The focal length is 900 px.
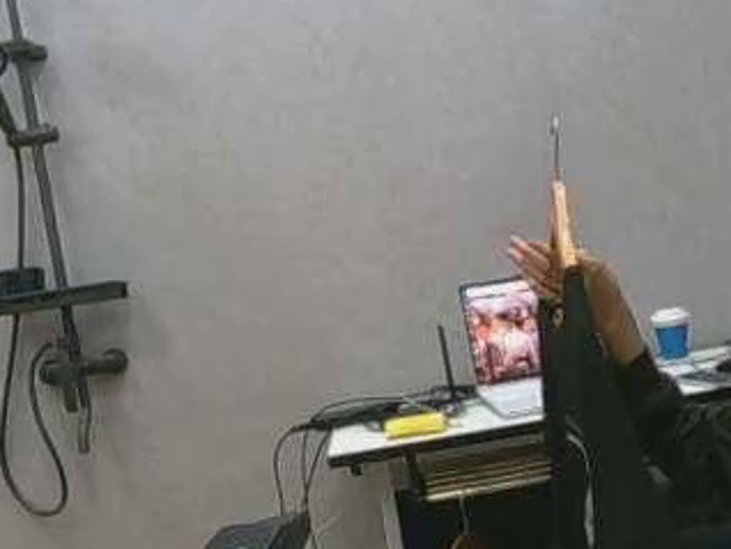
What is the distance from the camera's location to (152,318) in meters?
2.17

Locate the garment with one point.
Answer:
(587,442)

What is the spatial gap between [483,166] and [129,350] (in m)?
0.94

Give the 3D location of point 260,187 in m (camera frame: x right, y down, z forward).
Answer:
(-0.237, -0.202, 2.164)

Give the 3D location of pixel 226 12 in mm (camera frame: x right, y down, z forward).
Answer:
(-313, -603, 2161)

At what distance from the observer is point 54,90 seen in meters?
2.17

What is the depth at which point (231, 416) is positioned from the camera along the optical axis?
7.114ft

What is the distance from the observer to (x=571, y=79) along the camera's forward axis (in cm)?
215.6

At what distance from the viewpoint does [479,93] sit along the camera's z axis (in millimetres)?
2158

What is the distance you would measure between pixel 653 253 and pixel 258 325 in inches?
38.37

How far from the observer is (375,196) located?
216.2 cm

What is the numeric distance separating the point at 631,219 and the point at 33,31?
1454mm

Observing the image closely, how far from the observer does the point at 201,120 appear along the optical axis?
216.4cm

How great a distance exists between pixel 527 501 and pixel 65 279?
115.0 centimetres

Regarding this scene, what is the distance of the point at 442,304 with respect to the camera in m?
2.16
